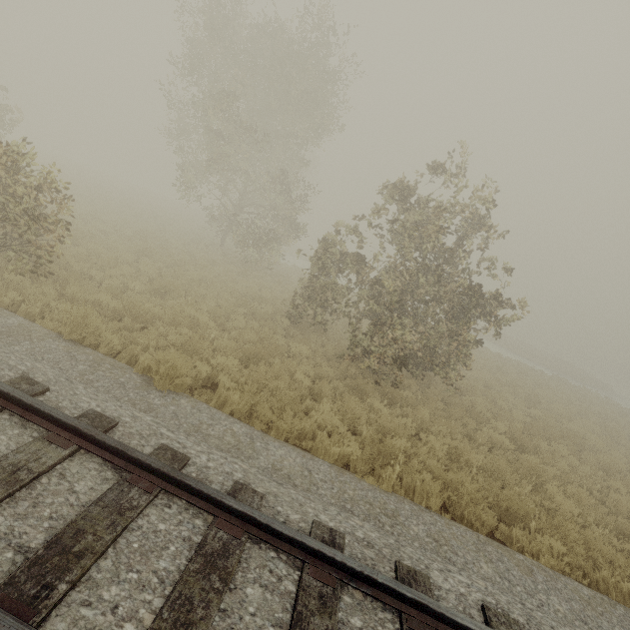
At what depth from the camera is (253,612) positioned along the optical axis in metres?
2.72

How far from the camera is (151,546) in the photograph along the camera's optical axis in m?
2.89

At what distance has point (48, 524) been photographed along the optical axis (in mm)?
2745

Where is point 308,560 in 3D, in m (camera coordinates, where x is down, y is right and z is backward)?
(2.51, -0.07, -3.25)

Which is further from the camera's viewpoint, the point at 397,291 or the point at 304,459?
the point at 397,291

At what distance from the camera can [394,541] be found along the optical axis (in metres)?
4.07

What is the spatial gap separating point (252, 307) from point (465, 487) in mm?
8540

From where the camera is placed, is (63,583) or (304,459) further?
(304,459)

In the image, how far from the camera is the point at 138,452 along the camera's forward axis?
3496 millimetres

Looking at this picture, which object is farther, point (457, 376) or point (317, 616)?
point (457, 376)

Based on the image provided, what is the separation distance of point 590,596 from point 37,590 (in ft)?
22.3

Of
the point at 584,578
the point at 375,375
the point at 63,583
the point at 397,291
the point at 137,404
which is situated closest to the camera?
the point at 63,583

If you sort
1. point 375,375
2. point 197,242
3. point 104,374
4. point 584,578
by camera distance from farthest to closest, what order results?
1. point 197,242
2. point 375,375
3. point 584,578
4. point 104,374

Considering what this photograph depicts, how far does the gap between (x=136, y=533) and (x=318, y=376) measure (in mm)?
6399

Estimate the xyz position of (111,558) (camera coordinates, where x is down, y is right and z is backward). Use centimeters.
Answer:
(206, -172, -269)

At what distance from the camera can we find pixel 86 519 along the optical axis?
2.84 metres

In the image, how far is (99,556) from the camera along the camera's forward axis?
104 inches

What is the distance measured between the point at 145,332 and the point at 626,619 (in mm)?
9434

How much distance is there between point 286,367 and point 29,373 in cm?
510

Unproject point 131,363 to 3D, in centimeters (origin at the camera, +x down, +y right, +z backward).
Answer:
(99, -371, -644)

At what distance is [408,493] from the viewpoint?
585 cm

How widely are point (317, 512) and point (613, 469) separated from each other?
11680 millimetres
